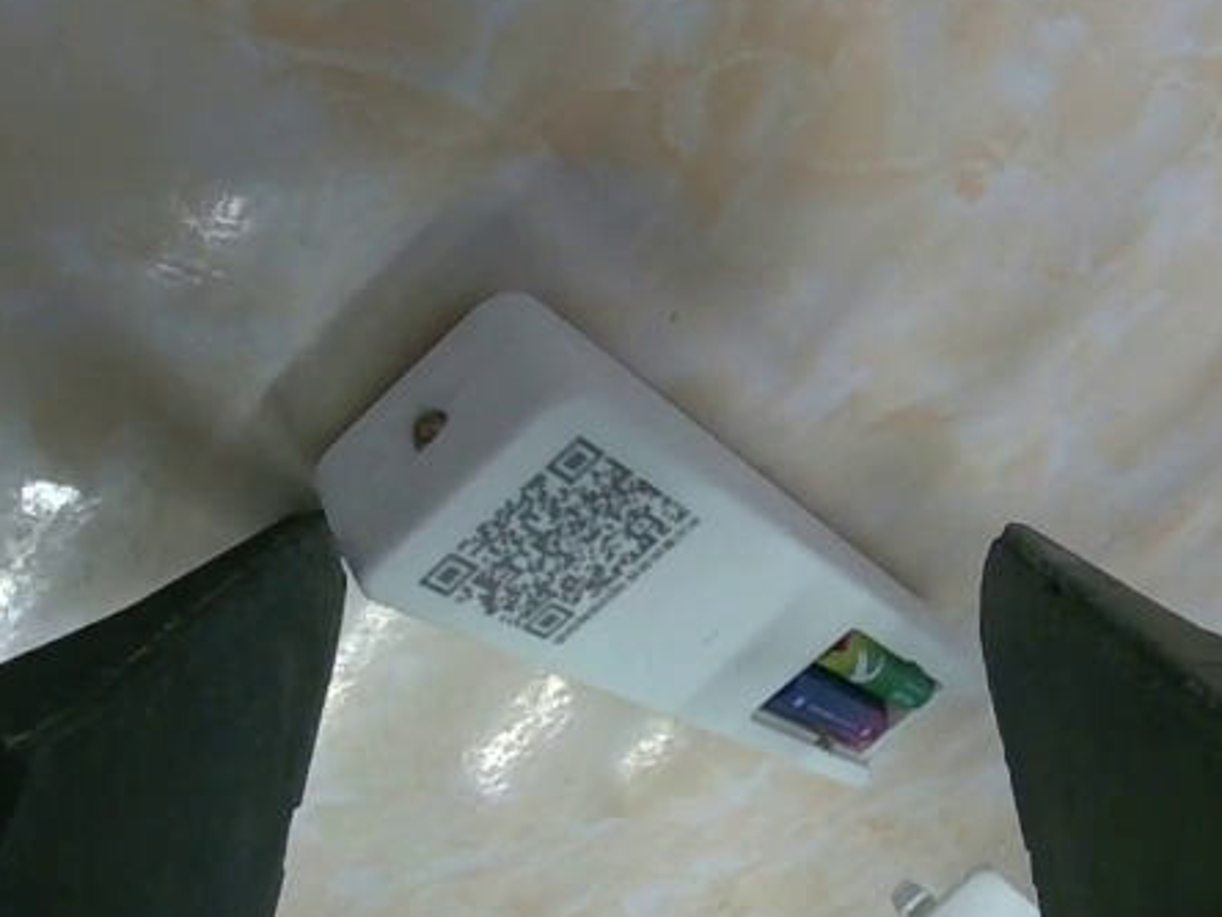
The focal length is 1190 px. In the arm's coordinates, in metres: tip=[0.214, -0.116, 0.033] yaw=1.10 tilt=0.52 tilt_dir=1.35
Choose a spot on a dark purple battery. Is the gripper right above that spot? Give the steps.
Dark purple battery: at (821, 700)
Spot straight below the gripper: (648, 552)
Error right in the image ≈ 0.036 m
Error up in the image ≈ -0.064 m
Image right, in the arm's axes = (cos(yaw), sin(yaw)) = (cos(1.10), sin(1.10)) = (0.454, 0.891)
Image up, in the arm's axes = (-sin(yaw), cos(yaw)) = (-0.891, 0.454)
Move = error right × image right + error up × image up = 0.036 × (0.454, 0.891) + (-0.064) × (-0.891, 0.454) = (0.073, 0.003) m
Target = tip + move = (0.214, -0.116) + (0.073, 0.003) = (0.287, -0.113) m
Length of the move = √(0.073² + 0.003²) = 0.073 m
Lined up (within 0.02 m)? 0.073 ≥ 0.02, so no
